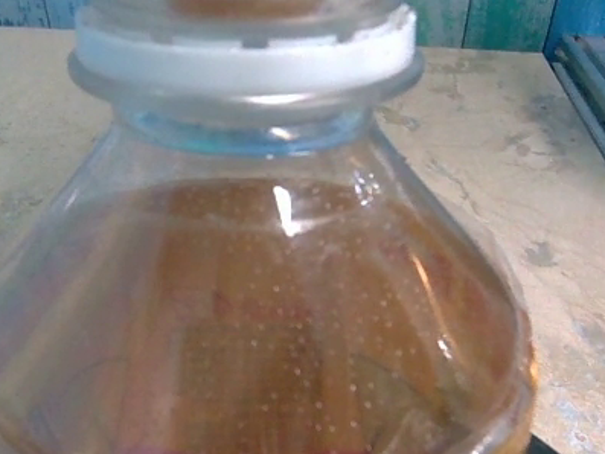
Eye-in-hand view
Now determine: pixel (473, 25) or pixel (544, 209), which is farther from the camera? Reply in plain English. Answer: Seen from the camera, of pixel (473, 25) and pixel (544, 209) the further one is pixel (473, 25).
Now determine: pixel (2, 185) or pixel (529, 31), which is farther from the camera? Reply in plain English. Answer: Seen from the camera, of pixel (2, 185) and pixel (529, 31) the further one is pixel (529, 31).
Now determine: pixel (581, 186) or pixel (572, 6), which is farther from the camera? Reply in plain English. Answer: Seen from the camera, of pixel (581, 186) and pixel (572, 6) the further one is pixel (572, 6).
